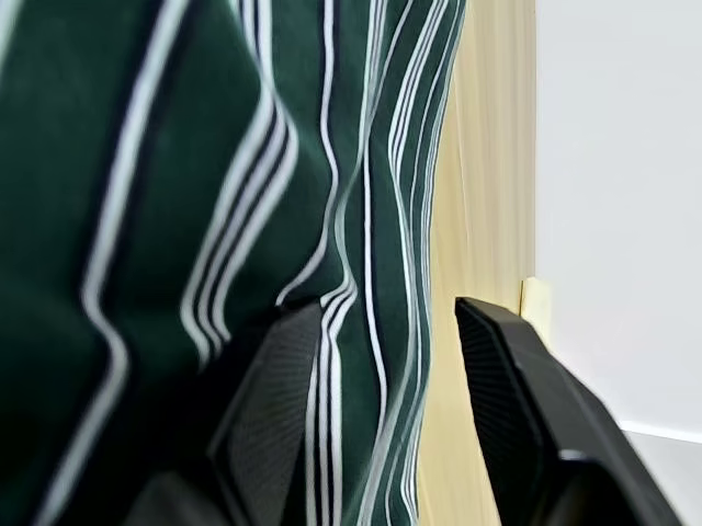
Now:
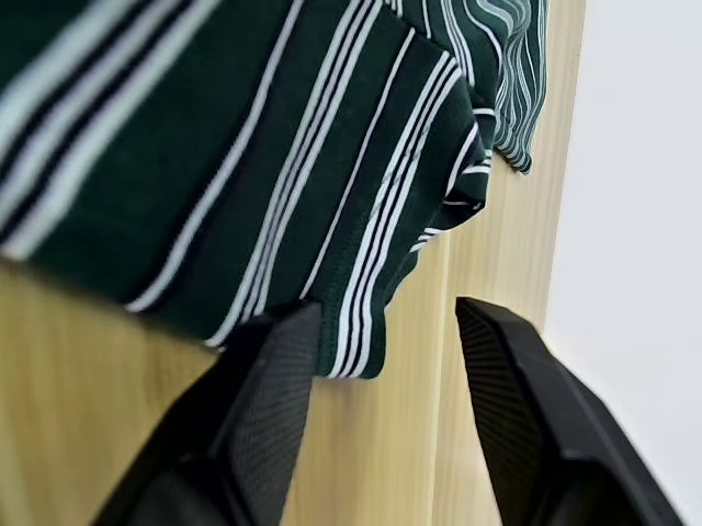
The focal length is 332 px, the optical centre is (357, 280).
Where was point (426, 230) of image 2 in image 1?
moved
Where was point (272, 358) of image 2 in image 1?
on the gripper
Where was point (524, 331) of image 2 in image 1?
on the gripper
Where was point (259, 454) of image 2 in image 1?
on the gripper
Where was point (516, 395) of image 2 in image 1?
on the gripper
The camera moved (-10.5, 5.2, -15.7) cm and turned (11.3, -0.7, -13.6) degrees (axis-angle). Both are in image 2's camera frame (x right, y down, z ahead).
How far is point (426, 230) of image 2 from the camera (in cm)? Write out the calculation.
In image 1: it moved, so can't triangulate
Estimated depth ≈ 14.2 cm
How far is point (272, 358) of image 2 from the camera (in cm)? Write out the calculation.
In image 1: it moves with the camera, so can't triangulate
Estimated depth ≈ 6.4 cm
